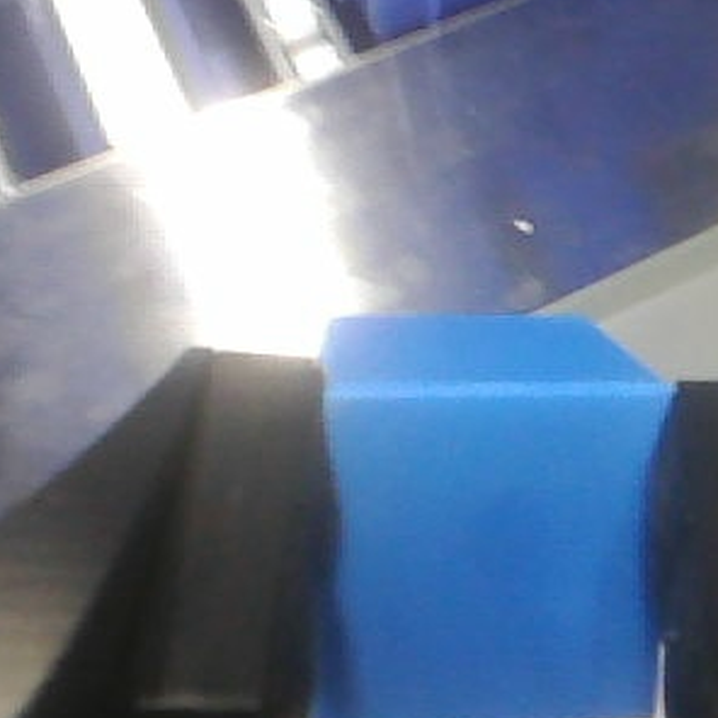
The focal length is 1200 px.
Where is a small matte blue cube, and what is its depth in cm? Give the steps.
Pixel: (491, 440)
Edge pixels: (342, 524), (642, 530)
Apparent size = sqrt((642 - 342)**2 + (530 - 524)**2) = 300 px
Real size ~ 2.9 cm
Depth = focal length * real size / apparent size = 1200 * 2.9 / 300 = 11.6 cm
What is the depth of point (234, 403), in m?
0.114
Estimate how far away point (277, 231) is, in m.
0.490
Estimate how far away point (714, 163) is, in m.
0.506
